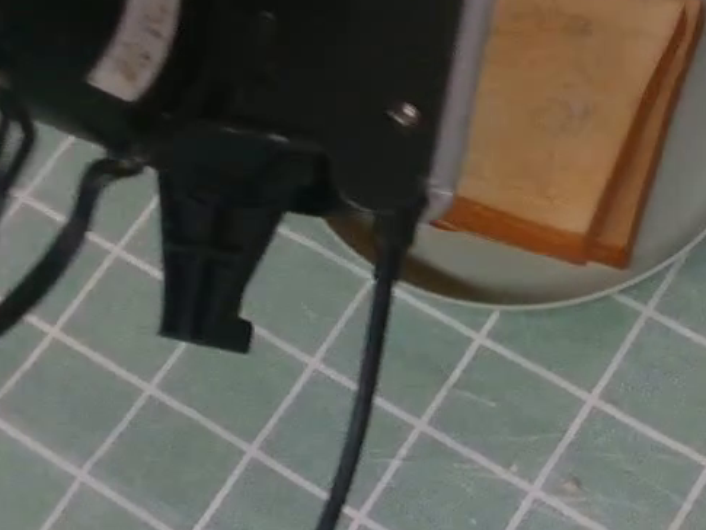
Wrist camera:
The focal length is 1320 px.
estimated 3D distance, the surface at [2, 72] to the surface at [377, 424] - 217 mm
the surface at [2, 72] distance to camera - 309 mm
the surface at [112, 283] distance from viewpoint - 531 mm
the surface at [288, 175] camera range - 342 mm
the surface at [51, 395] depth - 515 mm
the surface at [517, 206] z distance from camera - 448 mm
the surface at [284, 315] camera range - 508 mm
